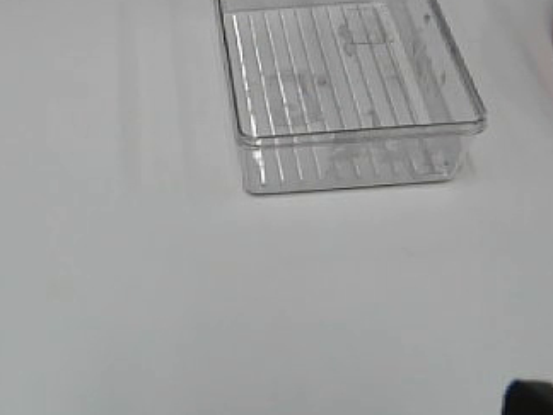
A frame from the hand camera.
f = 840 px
Q1. In the actual world, the spot at pixel (14, 130) is how far from the spot at pixel (451, 128)?
A1. 0.26 meters.

Q2. Measure how much further back the spot at pixel (70, 26) is relative to the spot at pixel (14, 378).
A2. 0.19 meters.

Q3. I'm checking: the spot at pixel (470, 294) further than 0.2 meters from the camera? Yes or no?
A3. Yes.

